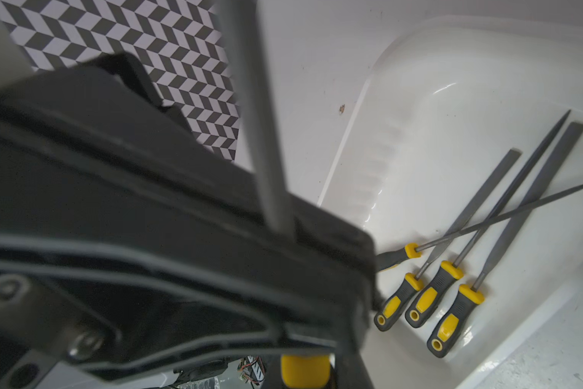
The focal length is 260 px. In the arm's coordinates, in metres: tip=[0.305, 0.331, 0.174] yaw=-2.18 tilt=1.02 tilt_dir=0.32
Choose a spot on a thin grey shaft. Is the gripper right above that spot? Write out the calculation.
Thin grey shaft: pixel (571, 135)
Where the gripper would land: (463, 282)
Error right in the image ≈ 0.060 m
Error up in the image ≈ 0.092 m
Image right, in the arm's axes = (cos(yaw), sin(yaw)) = (cos(-2.18), sin(-2.18)) = (-0.572, -0.820)
Image up, in the arm's axes = (-sin(yaw), cos(yaw)) = (0.820, -0.572)
Move = error right × image right + error up × image up = 0.060 × (-0.572, -0.820) + 0.092 × (0.820, -0.572) = (0.041, -0.102) m
New position = tip + move = (0.305, 0.331) + (0.041, -0.102) = (0.346, 0.229) m
Distance to move = √(0.041² + (-0.102)²) = 0.110 m
Lined up (within 0.02 m)? 0.110 ≥ 0.02, so no
